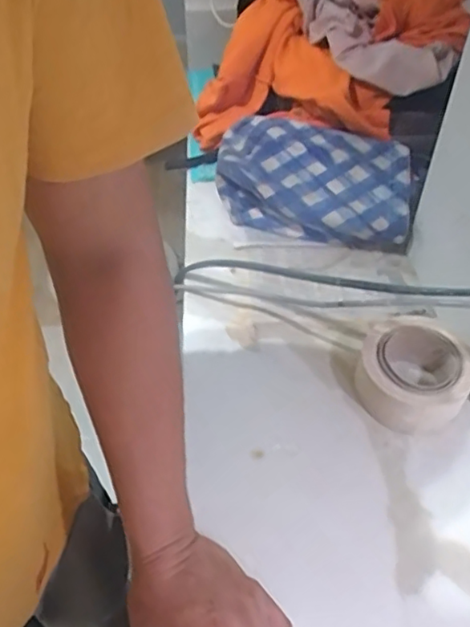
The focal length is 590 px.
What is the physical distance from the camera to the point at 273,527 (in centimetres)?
51.4

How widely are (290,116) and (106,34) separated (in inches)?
21.71

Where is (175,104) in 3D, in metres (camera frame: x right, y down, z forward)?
(-0.033, -0.114, 0.326)

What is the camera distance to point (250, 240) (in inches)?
29.19

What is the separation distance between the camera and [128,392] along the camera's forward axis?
0.412 m

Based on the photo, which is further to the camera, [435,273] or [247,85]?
[247,85]

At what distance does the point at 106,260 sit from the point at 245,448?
0.258 m

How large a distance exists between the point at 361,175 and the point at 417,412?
31.4 cm

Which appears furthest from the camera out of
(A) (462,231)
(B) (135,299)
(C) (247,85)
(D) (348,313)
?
(C) (247,85)

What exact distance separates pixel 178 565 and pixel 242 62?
0.697 metres

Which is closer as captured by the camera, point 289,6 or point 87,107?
point 87,107

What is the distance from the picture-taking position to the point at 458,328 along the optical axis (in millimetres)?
578

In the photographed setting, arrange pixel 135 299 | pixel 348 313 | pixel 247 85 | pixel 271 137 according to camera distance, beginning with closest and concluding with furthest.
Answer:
pixel 135 299 → pixel 348 313 → pixel 271 137 → pixel 247 85

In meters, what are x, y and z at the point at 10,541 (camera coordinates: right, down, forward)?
(-0.150, 0.152, 0.383)

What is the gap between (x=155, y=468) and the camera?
42.6 cm

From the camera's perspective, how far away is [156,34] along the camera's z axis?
12.00 inches

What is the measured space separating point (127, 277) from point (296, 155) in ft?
1.352

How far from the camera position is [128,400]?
41.4 centimetres

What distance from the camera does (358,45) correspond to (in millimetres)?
765

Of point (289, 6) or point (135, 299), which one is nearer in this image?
point (135, 299)

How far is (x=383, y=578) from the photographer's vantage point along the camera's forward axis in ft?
1.563

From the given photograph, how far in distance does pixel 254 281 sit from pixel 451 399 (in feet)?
0.872

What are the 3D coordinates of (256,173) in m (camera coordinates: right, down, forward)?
(0.026, -0.170, 0.728)
